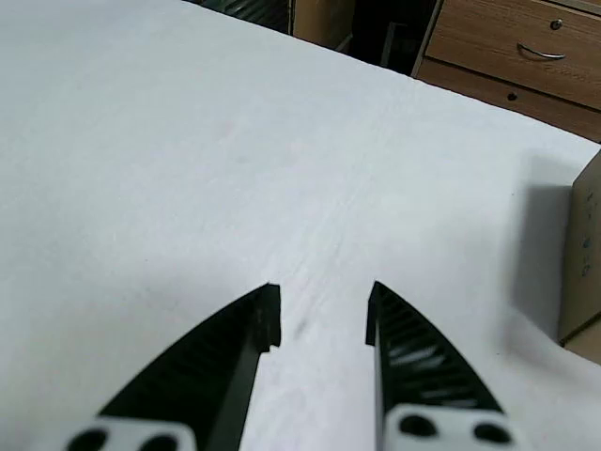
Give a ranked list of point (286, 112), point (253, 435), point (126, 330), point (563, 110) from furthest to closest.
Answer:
point (563, 110) → point (286, 112) → point (126, 330) → point (253, 435)

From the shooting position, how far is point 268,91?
0.365 metres

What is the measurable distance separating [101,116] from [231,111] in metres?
0.096

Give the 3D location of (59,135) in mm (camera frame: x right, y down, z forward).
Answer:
(-169, -63, 299)

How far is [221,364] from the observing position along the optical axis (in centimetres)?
9.5

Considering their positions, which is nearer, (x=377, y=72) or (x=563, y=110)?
(x=377, y=72)

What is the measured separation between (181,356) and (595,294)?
22.3cm

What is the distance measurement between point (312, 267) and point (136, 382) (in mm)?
172

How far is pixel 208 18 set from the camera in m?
0.433

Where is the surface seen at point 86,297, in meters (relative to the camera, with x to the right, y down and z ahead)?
(-0.113, 0.038, 0.224)

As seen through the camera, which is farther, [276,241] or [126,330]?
[276,241]

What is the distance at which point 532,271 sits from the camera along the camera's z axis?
275mm

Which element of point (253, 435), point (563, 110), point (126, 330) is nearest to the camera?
point (253, 435)

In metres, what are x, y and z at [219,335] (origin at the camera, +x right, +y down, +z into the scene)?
(-0.020, 0.027, 0.106)

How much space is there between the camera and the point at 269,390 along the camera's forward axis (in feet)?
0.674

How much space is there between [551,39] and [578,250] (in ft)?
2.962

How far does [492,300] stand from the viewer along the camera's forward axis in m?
0.257

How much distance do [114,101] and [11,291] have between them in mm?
170

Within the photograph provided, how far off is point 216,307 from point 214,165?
4.41 inches

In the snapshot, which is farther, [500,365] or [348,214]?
[348,214]

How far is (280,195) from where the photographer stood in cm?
28.9

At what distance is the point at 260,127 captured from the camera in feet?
1.092

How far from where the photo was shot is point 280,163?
1.017 ft
